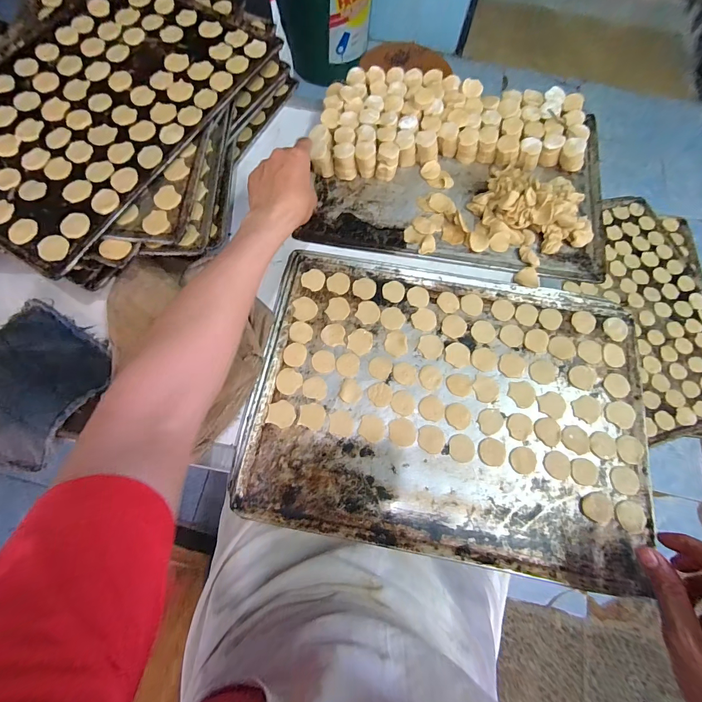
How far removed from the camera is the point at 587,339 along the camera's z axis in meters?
0.441

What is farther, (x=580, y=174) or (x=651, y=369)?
(x=651, y=369)

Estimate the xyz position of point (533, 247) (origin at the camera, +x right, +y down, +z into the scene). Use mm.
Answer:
(269, -152, 501)

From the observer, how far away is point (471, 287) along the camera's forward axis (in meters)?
0.467

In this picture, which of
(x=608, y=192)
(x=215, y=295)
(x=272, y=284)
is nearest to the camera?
(x=215, y=295)

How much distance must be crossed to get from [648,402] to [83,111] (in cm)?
96.3

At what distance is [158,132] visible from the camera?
449mm

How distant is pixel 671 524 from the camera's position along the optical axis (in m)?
1.147

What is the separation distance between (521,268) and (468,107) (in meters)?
0.271

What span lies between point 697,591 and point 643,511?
81 mm

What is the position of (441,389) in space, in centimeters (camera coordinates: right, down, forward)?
(11.2, 4.8, 42.3)

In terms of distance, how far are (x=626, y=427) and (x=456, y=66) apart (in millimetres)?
2142

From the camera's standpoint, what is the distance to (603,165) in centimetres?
170.6

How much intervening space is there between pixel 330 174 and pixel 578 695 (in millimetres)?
1492

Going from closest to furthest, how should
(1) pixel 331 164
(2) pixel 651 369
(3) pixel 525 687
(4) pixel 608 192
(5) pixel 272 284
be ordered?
(5) pixel 272 284
(1) pixel 331 164
(2) pixel 651 369
(3) pixel 525 687
(4) pixel 608 192

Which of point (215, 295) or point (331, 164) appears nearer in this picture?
point (215, 295)

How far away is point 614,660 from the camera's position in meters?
0.984

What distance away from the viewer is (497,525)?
37.5cm

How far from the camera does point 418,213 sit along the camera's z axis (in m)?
0.521

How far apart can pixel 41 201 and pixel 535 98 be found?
0.713 metres

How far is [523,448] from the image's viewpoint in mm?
401

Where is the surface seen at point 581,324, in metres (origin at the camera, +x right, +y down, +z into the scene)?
(0.304, -0.035, 0.448)

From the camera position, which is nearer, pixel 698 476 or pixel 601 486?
pixel 601 486
